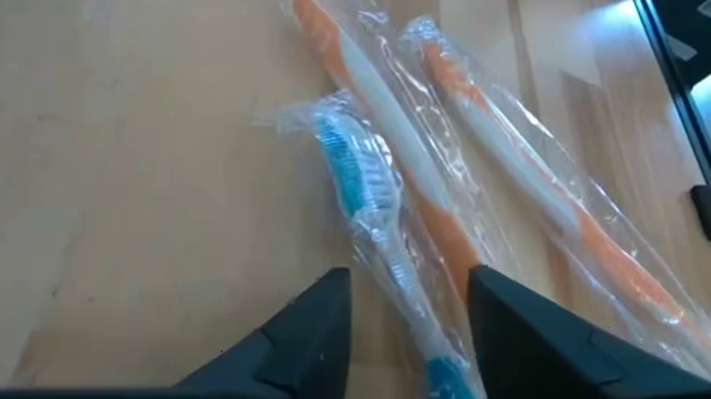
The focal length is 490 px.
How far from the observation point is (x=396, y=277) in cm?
11.6

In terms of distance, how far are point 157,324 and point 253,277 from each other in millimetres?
22

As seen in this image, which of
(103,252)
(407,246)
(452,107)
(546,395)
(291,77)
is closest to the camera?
(546,395)

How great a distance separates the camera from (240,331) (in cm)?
10.2

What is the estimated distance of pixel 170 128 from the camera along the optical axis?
11.7 cm

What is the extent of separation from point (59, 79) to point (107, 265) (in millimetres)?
46

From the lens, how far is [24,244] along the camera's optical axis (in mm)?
93

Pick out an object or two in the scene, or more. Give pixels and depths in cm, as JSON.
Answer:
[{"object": "blue toothbrush", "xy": [383, 244], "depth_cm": 11.7}]

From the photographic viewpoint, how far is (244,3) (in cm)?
14.7

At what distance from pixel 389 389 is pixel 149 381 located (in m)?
0.050

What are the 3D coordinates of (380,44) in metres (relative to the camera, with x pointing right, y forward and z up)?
(0.008, 0.162, 0.052)

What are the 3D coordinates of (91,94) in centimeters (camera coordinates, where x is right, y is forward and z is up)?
(-6.1, 11.3, 2.4)

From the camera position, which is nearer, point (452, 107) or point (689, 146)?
point (452, 107)

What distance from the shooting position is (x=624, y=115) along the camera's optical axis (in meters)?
0.214

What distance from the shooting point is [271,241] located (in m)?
0.114

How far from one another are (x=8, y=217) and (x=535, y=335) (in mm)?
97

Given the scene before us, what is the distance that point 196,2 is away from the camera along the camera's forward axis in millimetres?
139

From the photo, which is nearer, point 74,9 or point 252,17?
point 74,9
